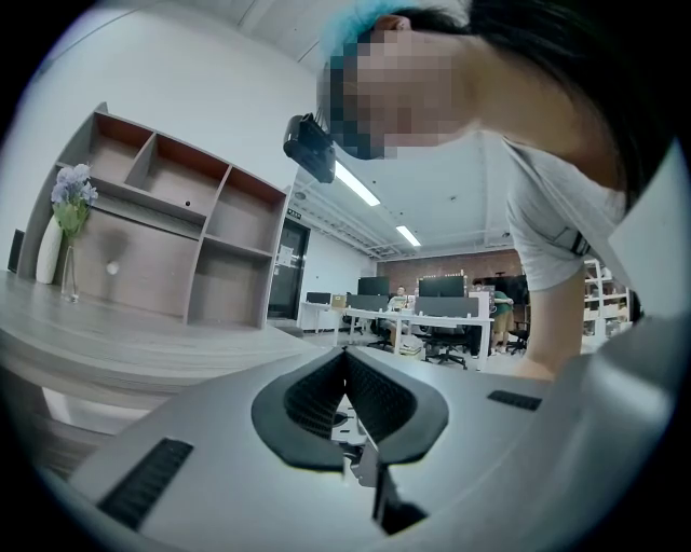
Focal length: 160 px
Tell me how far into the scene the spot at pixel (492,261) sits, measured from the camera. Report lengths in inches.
140.7 in

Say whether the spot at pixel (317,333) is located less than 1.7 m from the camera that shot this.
no

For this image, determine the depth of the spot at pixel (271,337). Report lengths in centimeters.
44.8 cm

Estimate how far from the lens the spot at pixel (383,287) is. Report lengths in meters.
2.578 m

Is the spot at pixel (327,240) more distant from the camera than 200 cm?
yes

